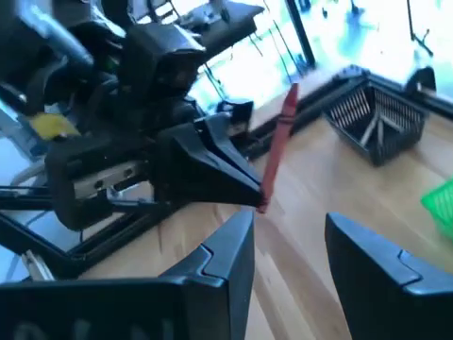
(1) What's the straight-line gap from fingertip to the red crayon located at 285,122?
Solution: around 3.5 inches
